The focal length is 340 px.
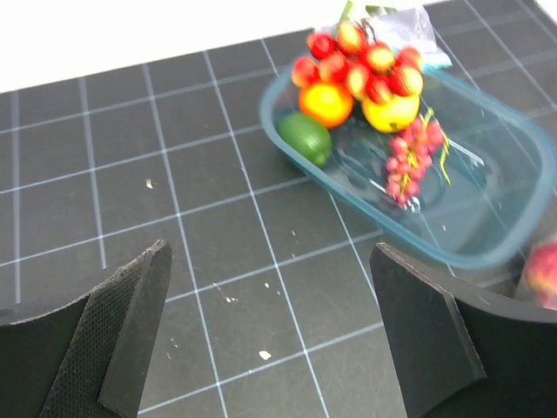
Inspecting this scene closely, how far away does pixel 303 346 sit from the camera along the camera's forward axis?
39.6cm

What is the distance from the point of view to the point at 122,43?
55.8 cm

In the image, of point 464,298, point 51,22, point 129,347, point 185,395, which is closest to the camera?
point 464,298

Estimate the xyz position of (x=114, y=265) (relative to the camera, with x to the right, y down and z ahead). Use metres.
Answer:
(-0.209, 0.069, 0.430)

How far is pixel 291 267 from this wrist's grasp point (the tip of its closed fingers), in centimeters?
29.1

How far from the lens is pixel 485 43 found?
62.2cm

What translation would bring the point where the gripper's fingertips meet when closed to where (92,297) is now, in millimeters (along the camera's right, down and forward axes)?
(-45, 4, -61)

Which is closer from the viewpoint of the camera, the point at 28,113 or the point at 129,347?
the point at 129,347

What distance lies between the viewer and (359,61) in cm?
43.1

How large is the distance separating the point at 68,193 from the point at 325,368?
41.0cm

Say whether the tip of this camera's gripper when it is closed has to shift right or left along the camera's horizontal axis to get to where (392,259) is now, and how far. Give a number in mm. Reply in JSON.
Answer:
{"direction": "right", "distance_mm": 45}

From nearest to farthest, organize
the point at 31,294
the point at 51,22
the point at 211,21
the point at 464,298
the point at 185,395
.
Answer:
the point at 464,298
the point at 185,395
the point at 31,294
the point at 51,22
the point at 211,21

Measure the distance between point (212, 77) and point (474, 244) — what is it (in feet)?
1.55

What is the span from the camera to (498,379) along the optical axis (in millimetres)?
67

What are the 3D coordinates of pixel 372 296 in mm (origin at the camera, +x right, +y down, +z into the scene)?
(116, 106, 423)

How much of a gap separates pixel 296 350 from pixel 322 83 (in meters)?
0.34

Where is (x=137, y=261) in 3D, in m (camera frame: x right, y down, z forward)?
(-0.051, 0.018, 0.123)

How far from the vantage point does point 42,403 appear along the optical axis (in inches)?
2.70

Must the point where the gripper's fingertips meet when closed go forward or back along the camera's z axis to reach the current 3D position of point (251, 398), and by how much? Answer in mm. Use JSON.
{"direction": "forward", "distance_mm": 223}

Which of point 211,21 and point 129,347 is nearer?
point 129,347

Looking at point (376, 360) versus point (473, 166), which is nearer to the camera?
point (376, 360)

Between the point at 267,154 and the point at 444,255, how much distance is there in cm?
27.4

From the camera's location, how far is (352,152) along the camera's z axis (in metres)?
0.51

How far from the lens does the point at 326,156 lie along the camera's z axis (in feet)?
1.53

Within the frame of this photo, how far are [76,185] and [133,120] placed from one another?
130 mm

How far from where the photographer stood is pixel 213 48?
0.60m

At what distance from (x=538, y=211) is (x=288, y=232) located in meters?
0.29
